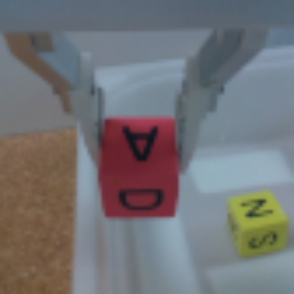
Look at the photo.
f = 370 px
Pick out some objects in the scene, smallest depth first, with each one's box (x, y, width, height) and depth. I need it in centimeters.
1. yellow letter block: [228, 189, 62, 67]; 27.4 cm
2. white plastic tray: [74, 49, 220, 245]; 39.5 cm

